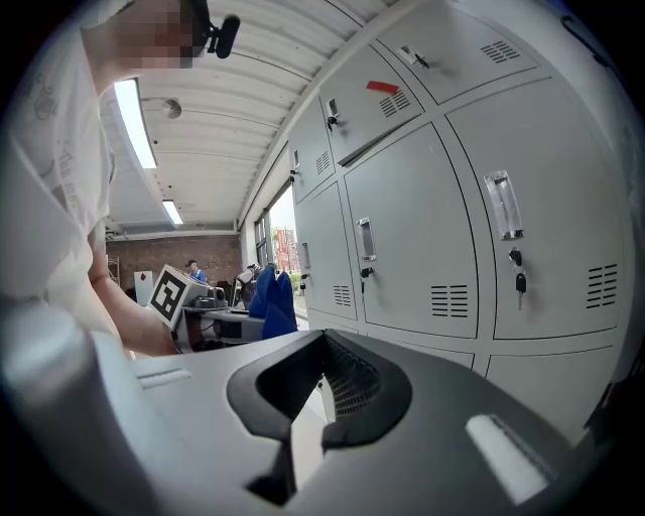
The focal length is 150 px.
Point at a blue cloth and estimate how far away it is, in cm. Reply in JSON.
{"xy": [272, 303], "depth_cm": 16.7}
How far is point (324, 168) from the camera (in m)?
0.48
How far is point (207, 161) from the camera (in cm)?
173.5
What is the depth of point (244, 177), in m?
2.41
